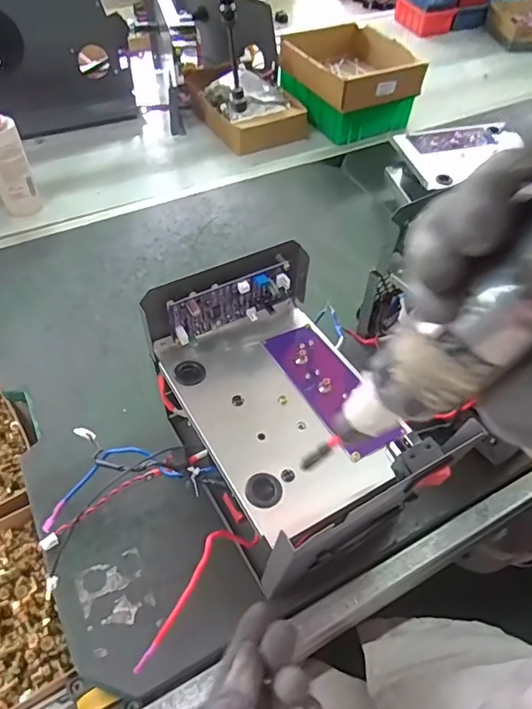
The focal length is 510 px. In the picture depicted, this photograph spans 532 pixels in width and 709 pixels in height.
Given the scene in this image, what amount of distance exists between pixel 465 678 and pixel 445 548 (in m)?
0.106

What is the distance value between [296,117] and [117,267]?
1.471 feet

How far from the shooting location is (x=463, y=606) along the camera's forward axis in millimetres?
1385

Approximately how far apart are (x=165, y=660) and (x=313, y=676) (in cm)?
20.4

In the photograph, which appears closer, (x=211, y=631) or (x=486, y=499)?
(x=211, y=631)

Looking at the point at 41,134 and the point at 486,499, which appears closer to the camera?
the point at 486,499

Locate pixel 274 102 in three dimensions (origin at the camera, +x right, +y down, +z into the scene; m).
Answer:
(0.015, -0.440, 0.887)

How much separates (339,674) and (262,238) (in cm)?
55.4

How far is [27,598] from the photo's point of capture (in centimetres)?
46.7

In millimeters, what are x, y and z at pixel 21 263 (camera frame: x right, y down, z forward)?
(-338, -126, 701)

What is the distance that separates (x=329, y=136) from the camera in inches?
36.40

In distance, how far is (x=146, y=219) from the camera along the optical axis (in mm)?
749

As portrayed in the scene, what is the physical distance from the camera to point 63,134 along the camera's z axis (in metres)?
0.910

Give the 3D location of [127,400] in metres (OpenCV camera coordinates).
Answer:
(-0.150, 0.050, 0.551)

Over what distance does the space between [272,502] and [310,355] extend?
14.2 cm

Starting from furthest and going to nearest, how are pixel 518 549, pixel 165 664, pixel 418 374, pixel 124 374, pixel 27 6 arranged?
1. pixel 518 549
2. pixel 27 6
3. pixel 124 374
4. pixel 165 664
5. pixel 418 374

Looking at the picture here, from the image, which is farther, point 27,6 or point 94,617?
point 27,6

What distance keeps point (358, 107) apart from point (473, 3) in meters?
0.590

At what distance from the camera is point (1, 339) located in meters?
0.615

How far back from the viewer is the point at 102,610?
43.2cm

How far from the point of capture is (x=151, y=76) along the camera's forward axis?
3.529ft

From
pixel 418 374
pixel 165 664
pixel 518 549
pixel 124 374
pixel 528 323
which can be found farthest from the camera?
pixel 518 549

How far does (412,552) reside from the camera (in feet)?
1.550
